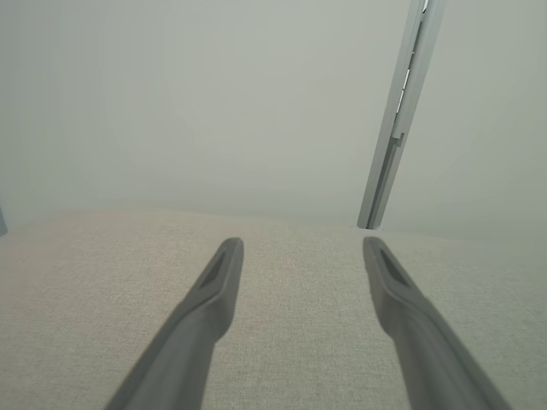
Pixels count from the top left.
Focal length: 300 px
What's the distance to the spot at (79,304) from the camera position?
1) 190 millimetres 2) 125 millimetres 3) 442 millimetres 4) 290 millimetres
4
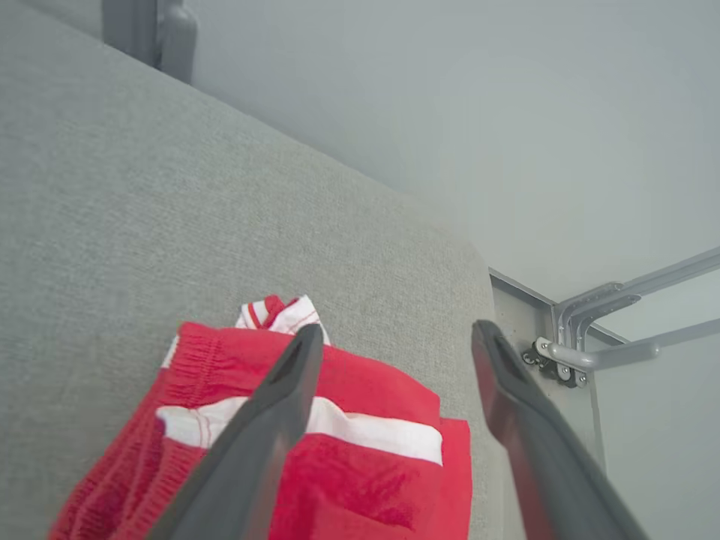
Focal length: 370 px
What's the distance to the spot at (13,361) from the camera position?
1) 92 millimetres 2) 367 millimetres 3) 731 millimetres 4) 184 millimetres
4
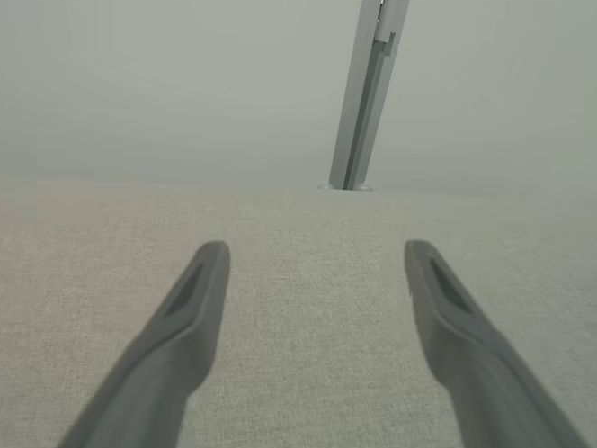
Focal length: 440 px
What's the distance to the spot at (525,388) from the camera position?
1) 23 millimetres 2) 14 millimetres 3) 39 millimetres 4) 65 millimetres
4
